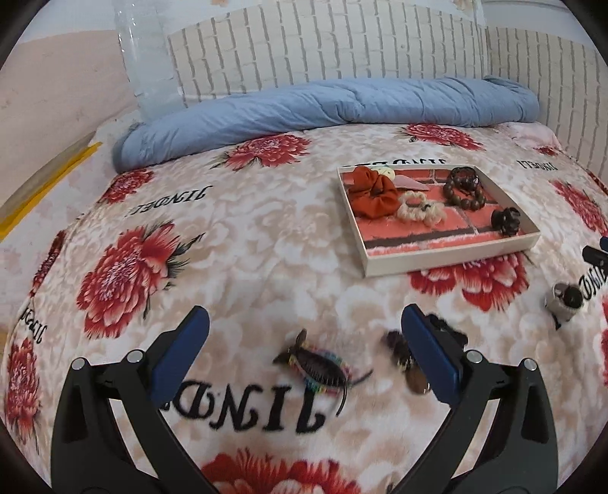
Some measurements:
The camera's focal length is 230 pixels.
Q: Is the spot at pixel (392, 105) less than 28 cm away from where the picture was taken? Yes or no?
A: no
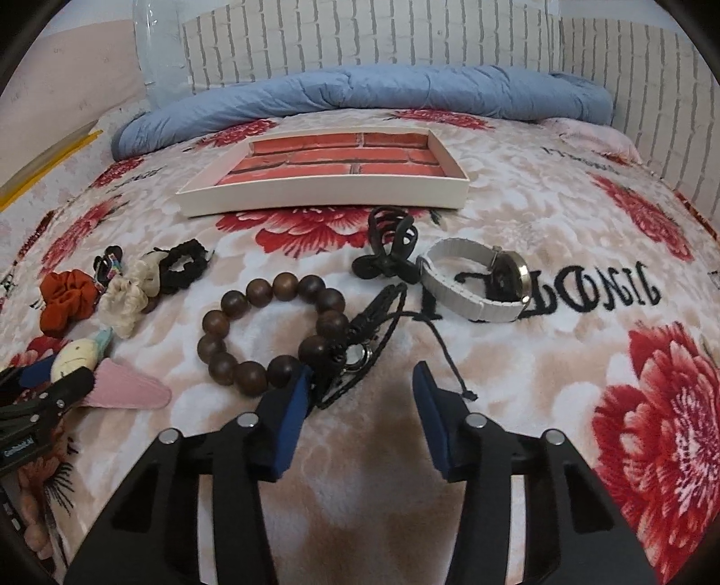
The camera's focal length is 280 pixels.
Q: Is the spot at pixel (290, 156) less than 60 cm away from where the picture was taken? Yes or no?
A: yes
